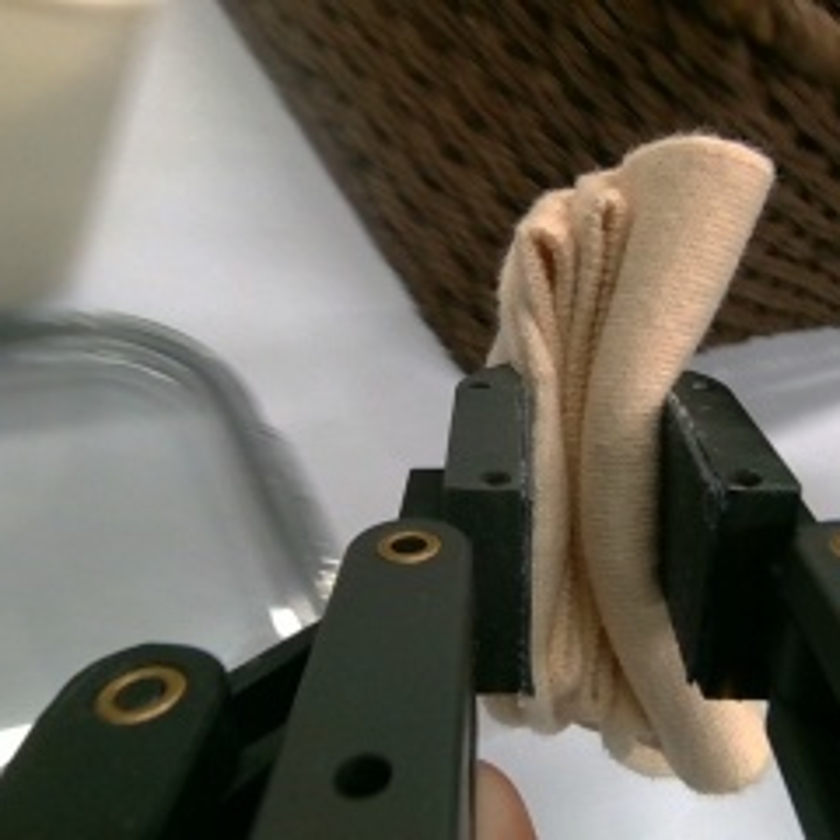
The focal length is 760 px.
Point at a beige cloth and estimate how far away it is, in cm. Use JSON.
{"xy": [628, 250], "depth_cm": 9.7}
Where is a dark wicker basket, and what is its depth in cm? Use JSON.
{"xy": [463, 99], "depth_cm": 20.1}
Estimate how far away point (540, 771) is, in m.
0.156
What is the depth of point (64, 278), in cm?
16.3
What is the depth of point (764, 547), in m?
0.077
